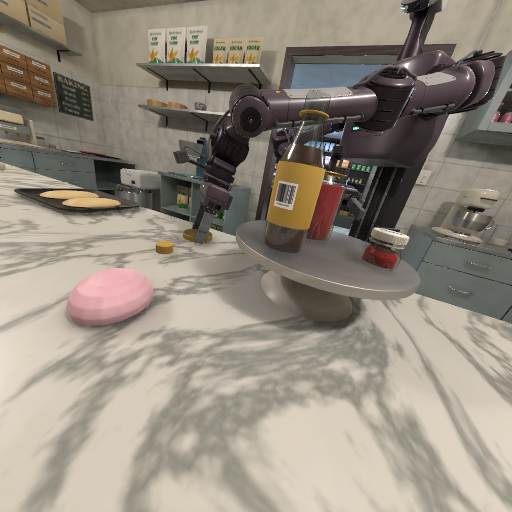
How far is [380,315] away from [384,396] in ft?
0.513

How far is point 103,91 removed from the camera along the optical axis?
9.409 feet

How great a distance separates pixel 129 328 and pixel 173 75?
3.071m

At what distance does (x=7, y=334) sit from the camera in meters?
0.180

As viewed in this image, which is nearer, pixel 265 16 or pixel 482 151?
pixel 482 151

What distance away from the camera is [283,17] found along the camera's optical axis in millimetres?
1822

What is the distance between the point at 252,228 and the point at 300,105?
0.253m

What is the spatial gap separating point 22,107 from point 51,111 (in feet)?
0.882

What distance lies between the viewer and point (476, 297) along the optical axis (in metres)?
1.376

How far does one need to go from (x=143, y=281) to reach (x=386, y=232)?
0.302m

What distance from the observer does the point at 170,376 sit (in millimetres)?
172

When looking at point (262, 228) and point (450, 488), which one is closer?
point (450, 488)

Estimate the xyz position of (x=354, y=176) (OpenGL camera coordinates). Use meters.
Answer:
(3.408, 2.751, -6.875)

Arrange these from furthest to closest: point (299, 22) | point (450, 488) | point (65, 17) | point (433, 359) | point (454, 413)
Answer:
point (65, 17), point (299, 22), point (433, 359), point (454, 413), point (450, 488)

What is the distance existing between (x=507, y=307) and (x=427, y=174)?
113.2 cm

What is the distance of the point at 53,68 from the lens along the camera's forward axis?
2.424 m

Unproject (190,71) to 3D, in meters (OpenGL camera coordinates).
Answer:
(-0.685, 1.930, -2.079)

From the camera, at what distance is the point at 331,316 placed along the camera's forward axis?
0.285 meters

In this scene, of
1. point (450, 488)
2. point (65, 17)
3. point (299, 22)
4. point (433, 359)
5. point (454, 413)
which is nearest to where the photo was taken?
point (450, 488)

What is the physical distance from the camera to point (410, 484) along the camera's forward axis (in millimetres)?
135

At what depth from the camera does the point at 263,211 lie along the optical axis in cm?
247.0

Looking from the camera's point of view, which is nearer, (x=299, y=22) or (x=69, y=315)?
(x=69, y=315)

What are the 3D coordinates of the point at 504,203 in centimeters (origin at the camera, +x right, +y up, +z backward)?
(200.0, 42.3, -160.0)
